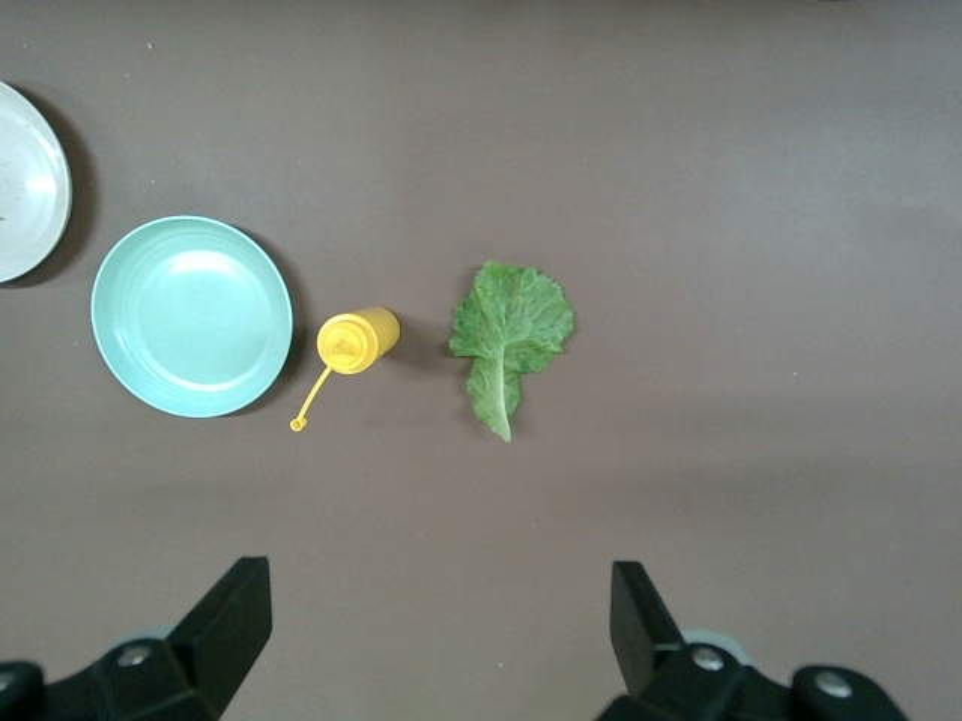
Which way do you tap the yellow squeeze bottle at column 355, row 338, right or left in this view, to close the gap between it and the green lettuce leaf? right
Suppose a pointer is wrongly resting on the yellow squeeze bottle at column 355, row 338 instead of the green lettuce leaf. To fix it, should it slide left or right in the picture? right
